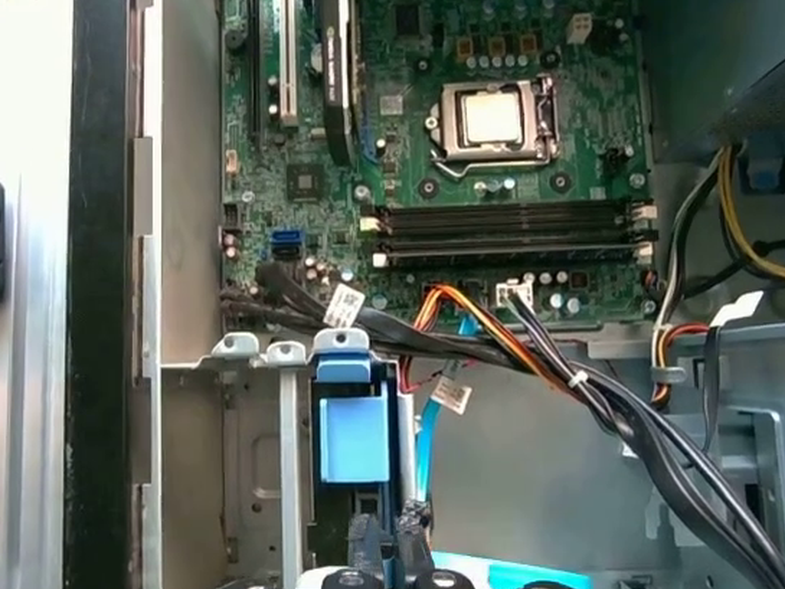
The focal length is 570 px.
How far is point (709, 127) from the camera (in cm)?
28.4
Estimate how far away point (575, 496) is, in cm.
32.7
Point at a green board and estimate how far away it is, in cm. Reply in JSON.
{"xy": [526, 9], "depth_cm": 33.4}
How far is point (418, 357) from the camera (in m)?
0.279
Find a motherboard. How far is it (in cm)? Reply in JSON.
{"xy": [435, 124], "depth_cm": 32.9}
